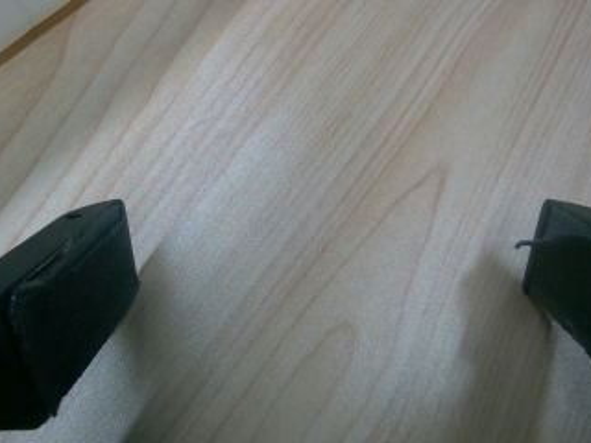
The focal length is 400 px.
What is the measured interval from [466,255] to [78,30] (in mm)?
135

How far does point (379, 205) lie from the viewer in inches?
4.08

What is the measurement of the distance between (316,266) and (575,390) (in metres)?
0.063

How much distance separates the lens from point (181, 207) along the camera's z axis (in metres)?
0.104

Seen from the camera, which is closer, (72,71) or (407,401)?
(407,401)

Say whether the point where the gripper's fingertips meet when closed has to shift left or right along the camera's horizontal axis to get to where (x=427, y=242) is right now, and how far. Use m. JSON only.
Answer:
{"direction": "right", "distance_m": 0.022}

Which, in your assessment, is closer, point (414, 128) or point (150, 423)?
point (150, 423)

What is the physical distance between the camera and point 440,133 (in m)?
0.112

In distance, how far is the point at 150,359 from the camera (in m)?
0.090

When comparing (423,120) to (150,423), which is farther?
(423,120)

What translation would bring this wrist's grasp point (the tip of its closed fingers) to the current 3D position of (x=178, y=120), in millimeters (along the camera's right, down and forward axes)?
(-44, -31, 3)

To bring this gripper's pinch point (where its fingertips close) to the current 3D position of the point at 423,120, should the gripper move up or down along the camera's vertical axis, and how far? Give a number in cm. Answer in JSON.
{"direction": "up", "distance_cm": 3.1}

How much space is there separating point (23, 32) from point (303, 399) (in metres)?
0.135

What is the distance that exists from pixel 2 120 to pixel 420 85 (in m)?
0.122

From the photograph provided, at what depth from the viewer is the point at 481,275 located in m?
0.096

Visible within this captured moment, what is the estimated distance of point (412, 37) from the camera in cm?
12.6

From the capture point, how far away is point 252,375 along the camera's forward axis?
8.8 cm

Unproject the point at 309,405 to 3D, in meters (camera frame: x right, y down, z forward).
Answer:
(0.003, 0.039, 0.086)

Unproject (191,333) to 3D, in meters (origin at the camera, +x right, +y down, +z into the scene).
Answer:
(-0.024, 0.026, 0.092)

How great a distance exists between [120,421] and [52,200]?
0.192 ft

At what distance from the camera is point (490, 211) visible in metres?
0.103

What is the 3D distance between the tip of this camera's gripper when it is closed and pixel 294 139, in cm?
2.7

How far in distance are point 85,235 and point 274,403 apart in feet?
0.168

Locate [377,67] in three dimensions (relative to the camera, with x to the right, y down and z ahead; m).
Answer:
(0.025, -0.047, 0.122)

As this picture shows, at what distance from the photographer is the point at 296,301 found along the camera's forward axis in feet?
0.310
